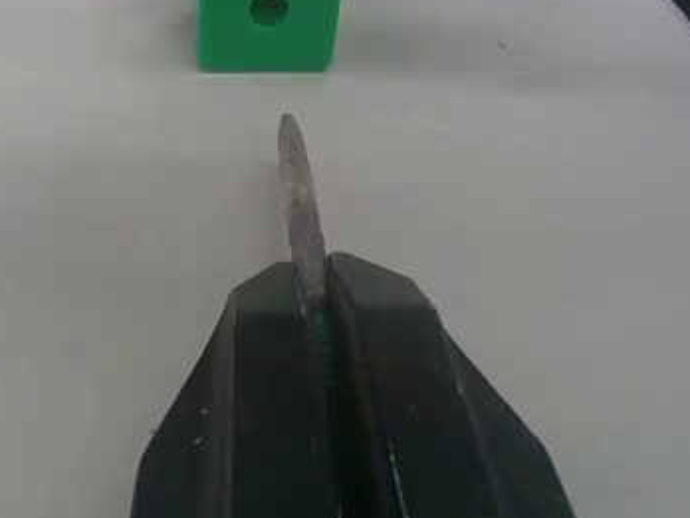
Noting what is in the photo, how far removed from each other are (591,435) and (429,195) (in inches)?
1.93

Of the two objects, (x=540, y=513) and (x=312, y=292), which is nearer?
(x=540, y=513)

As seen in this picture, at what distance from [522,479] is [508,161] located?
9.0 cm

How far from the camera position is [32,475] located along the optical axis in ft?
0.299

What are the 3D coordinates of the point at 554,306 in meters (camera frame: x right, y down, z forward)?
(0.031, 0.007, 0.123)

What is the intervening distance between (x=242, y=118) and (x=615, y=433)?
0.084 metres

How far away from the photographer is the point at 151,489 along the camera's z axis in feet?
0.217

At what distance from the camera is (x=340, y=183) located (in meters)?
0.138

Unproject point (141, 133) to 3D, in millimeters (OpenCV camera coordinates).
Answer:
(-38, -23, 141)

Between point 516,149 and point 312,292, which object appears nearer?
point 312,292

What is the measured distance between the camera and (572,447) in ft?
0.348

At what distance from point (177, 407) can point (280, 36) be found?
0.101 metres

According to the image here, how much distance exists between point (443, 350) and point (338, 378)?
0.011 metres

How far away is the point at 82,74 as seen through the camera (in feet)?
0.502

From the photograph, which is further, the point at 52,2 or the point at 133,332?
the point at 52,2

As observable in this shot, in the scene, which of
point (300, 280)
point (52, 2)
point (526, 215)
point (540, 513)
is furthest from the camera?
point (52, 2)

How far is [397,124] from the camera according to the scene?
0.153 m

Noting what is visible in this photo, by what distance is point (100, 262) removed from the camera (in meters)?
0.116

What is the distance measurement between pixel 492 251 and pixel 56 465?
0.074 metres

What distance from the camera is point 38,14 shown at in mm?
168

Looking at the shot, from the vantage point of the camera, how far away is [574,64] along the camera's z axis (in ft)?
0.583

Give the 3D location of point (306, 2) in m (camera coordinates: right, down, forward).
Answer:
(-0.008, -0.051, 0.151)

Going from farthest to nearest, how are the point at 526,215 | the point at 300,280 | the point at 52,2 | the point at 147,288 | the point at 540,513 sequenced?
the point at 52,2 → the point at 526,215 → the point at 147,288 → the point at 300,280 → the point at 540,513
